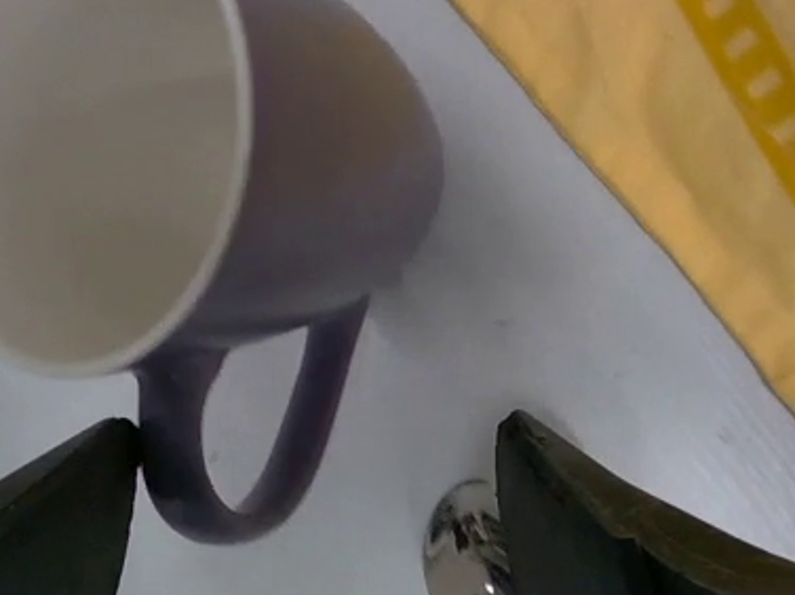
Hit the yellow cloth placemat at (772,70) sideways toward the farthest side edge of the frame. Which way is that, left or right?
Left.
Is the right half of the image free of the part of the yellow cloth placemat at (772,70)?
No.
